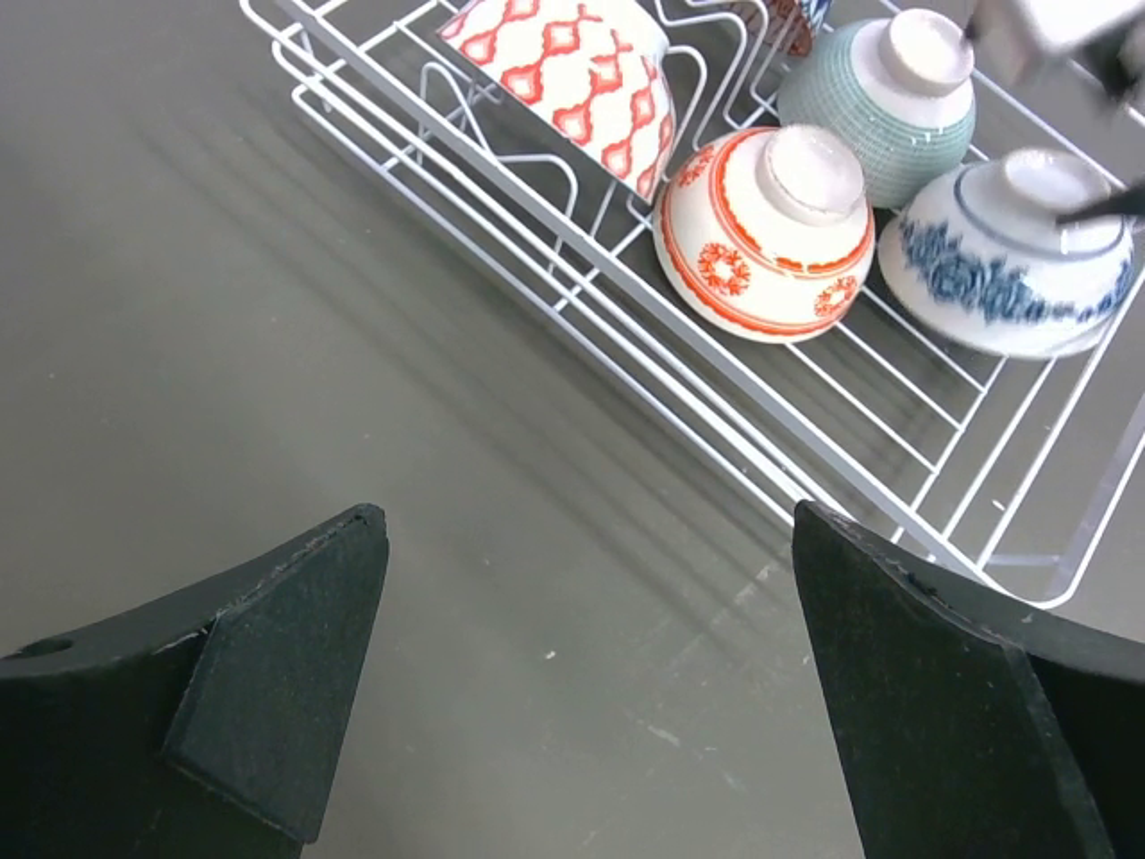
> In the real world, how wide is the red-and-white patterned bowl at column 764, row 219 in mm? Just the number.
99
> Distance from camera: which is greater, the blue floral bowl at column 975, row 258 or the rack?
rack
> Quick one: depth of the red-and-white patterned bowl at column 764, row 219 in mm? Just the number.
312
